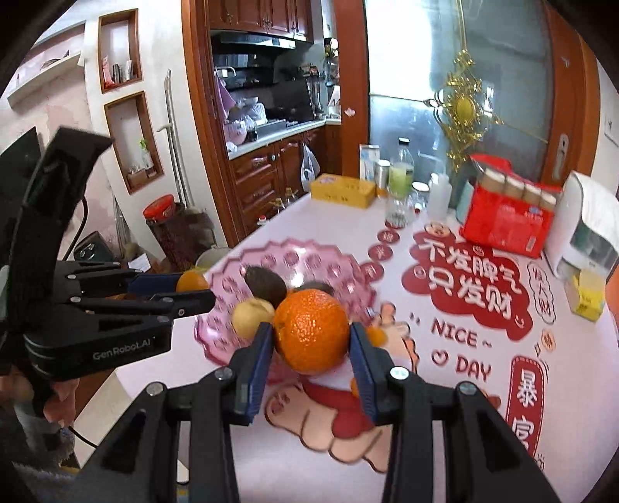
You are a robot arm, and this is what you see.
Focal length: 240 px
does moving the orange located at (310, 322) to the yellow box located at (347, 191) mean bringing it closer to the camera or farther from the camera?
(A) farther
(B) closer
A
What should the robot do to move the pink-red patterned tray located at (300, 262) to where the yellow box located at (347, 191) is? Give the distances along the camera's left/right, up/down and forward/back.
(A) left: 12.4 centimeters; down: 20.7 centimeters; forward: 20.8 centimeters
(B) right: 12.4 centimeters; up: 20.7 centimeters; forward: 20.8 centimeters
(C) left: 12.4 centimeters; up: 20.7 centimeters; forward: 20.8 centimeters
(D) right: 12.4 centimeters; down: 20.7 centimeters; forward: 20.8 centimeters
B
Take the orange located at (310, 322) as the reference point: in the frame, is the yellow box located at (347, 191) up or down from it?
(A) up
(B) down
A
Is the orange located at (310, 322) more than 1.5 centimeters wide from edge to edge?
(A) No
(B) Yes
B
